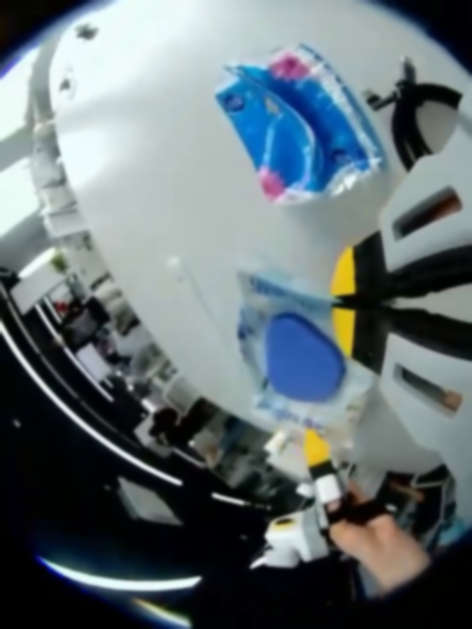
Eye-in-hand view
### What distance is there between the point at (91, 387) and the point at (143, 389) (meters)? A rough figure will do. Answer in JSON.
{"estimate_m": 1.6}

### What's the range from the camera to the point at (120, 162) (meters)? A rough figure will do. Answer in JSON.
{"estimate_m": 0.3}

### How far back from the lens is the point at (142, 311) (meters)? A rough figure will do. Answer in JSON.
{"estimate_m": 0.7}

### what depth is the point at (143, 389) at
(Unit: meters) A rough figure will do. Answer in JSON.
{"estimate_m": 3.1}

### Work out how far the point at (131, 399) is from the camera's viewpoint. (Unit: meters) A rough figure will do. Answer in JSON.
{"estimate_m": 3.7}

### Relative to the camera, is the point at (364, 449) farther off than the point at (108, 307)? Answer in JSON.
{"estimate": false}

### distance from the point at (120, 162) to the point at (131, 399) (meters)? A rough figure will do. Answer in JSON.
{"estimate_m": 4.6}

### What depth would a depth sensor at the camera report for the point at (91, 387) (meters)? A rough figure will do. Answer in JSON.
{"estimate_m": 3.4}

